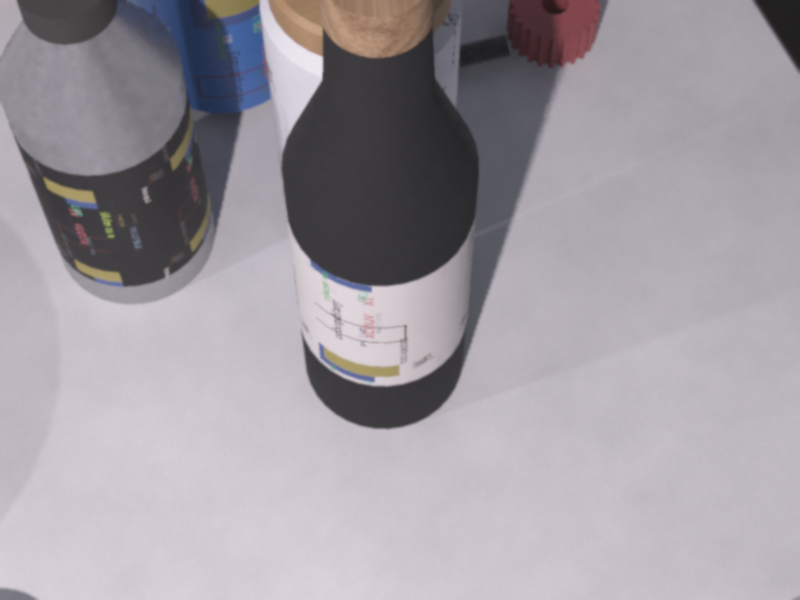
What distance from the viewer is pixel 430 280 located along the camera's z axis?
50.4 cm

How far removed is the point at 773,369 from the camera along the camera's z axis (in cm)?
61.2

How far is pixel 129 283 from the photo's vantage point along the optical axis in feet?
1.996

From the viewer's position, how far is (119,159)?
21.02 inches

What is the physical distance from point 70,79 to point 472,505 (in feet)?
0.684

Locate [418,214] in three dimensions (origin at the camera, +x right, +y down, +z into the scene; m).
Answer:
(0.005, -0.025, 0.471)

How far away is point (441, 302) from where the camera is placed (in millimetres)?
523

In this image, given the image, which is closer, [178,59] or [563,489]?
[178,59]

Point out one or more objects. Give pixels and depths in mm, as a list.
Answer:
- bottle [109,145]: 525 mm

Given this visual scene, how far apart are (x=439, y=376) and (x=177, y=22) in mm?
165

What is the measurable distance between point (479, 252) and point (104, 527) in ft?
0.582

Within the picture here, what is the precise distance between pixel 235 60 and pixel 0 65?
4.52 inches

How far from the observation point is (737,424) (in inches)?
23.69

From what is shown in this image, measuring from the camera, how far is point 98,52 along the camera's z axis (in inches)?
20.00

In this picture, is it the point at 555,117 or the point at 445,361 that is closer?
the point at 445,361

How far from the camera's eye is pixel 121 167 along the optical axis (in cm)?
53.8

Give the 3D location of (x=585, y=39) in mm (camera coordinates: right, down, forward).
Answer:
(76, -106, 663)

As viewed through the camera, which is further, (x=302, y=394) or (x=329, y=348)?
(x=302, y=394)
